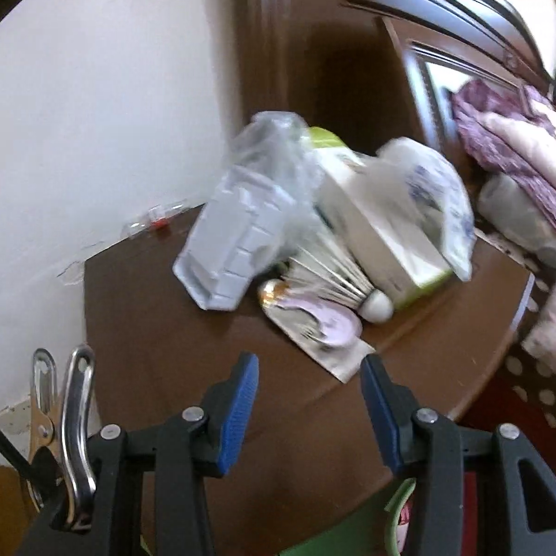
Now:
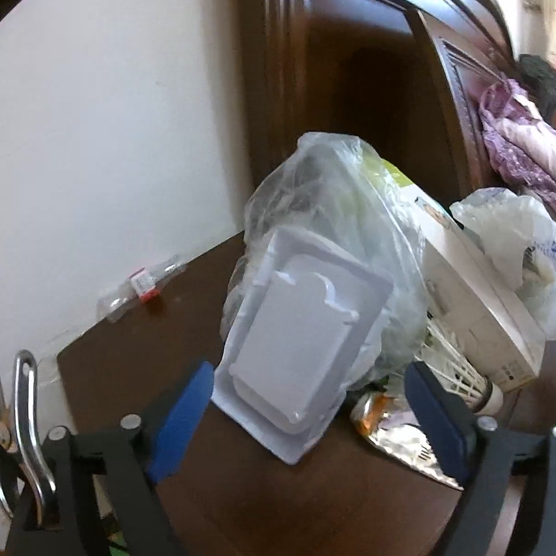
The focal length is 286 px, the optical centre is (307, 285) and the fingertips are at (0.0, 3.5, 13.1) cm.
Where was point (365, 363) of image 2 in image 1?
[259, 241]
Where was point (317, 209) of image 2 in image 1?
[263, 160]
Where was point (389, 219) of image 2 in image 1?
[298, 160]
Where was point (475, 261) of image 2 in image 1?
[376, 196]
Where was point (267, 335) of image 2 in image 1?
[210, 226]
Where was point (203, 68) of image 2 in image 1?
[212, 68]
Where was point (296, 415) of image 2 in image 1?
[214, 273]
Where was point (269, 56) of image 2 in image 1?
[253, 56]
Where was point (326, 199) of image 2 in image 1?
[268, 153]
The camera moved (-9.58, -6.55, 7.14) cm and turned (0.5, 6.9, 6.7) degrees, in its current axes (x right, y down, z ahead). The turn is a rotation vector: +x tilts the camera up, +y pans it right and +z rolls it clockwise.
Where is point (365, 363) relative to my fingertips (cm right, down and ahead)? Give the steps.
Same point in image 1: (259, 241)
Lens distortion: small
Corrected for the turn = (259, 241) rotated by (-0.5, -6.9, -6.7) degrees = (218, 250)
Disparity in x = 218 − 365 = -147 px
Pixels from centre = 218 − 307 = -89 px
Depth = (focal length × move right − pixels from centre × move ahead) ÷ disparity = (286 × (-9.58) − (-89) × 7.14) ÷ (-147) = (-2739.88 − (-635.46)) ÷ (-147) = -2104.42 ÷ (-147) = 14.3 cm
Right of the camera ≈ 3.0 cm
Down from the camera ≈ 4.1 cm
From the fingertips = (right, down, depth) − fingertips = (3.0, 4.1, 14.3) − (0.0, 3.5, 13.1) = (3.0, 0.6, 1.2) cm
Between the fingers? maybe
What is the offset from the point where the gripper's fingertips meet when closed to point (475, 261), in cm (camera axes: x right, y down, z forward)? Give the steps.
Same point in image 1: (376, 196)
Lens distortion: too large to triangulate
Estimated depth ≈ 17.5 cm
Right of the camera ≈ 11.8 cm
Down from the camera ≈ -1.7 cm
From the fingertips = (right, down, depth) − fingertips = (11.8, -1.7, 17.5) − (0.0, 3.5, 13.1) = (11.8, -5.2, 4.4) cm
Between the fingers? no
